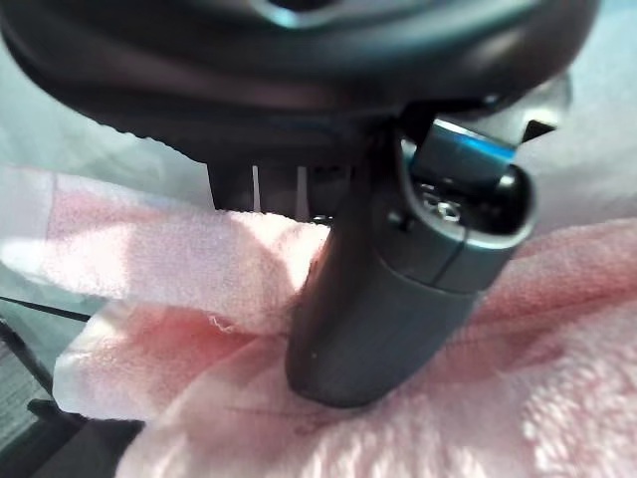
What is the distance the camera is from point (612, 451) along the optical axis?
0.067 m

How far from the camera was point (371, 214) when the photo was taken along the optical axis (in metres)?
0.056

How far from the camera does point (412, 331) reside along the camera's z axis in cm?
6.3

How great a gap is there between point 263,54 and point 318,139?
0.019 m

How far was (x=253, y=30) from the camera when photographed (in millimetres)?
41

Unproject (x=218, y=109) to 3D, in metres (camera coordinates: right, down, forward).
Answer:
(-0.018, -0.025, 0.052)

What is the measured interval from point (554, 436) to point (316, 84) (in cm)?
9.8

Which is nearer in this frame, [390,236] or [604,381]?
[390,236]

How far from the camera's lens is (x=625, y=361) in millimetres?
76

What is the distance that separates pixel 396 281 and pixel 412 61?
0.118 ft

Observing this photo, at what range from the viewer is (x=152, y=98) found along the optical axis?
51mm

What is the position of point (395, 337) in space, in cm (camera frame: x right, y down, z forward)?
(1.6, 1.9, 6.5)

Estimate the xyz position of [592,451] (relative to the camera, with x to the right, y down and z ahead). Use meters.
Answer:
(0.065, 0.048, 0.069)

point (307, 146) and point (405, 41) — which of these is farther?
point (307, 146)

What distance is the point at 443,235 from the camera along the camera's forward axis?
0.050m

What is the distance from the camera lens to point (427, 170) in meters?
0.055

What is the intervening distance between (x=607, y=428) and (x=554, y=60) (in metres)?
0.083

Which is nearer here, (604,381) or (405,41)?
(405,41)

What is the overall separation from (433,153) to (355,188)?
1.7cm

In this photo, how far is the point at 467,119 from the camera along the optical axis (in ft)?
0.168
